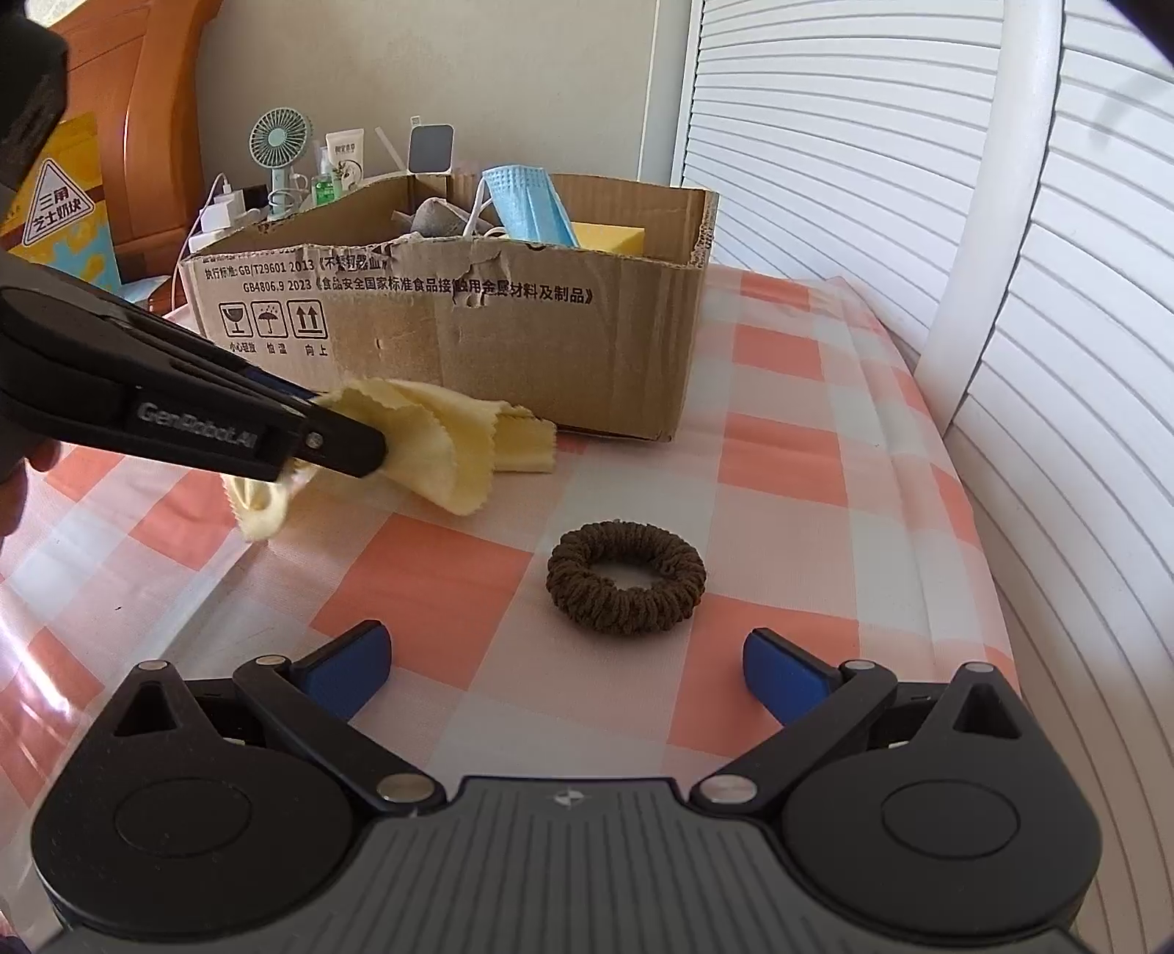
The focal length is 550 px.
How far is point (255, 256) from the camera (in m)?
0.20
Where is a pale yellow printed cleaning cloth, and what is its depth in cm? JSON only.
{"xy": [446, 439], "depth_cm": 17.3}
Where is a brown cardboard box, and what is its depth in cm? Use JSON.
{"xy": [577, 336], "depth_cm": 19.2}
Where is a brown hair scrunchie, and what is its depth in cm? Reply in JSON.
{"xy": [588, 597], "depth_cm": 15.2}
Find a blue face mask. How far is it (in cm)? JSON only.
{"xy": [523, 197], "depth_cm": 19.4}
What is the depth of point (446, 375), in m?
0.22
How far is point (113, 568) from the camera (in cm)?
16.0
